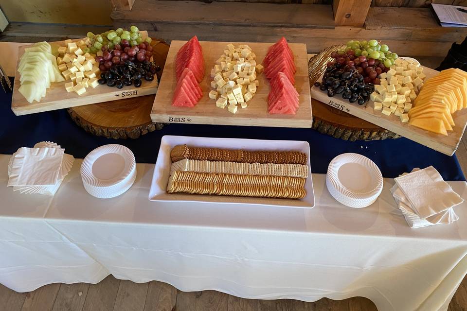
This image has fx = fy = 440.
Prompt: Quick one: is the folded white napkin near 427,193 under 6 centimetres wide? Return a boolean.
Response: False

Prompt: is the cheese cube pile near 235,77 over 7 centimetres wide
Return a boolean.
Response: True

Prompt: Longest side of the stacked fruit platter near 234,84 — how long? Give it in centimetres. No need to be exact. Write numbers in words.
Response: Forty-five centimetres

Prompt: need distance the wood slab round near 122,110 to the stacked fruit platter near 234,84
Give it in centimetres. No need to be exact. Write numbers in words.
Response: Thirty-seven centimetres

